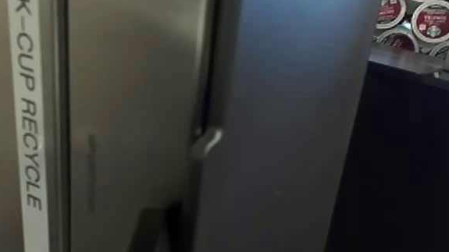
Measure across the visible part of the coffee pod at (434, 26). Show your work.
Real span ≈ 5.0 cm
Edge pixels: (434, 1), (434, 44)
Apparent span = 44 − 1 = 43 px
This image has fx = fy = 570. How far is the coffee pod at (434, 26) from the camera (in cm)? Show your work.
Depth = focal length × real span ÷ apparent span = 570 × 5.0 ÷ 43 = 66.3 cm
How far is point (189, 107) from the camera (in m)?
0.139
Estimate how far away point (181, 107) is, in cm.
14.1
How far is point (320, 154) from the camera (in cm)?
21.2
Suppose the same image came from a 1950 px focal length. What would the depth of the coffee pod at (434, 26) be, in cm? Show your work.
Depth = focal length × real span ÷ apparent span = 1950 × 5.0 ÷ 43 = 226.7 cm
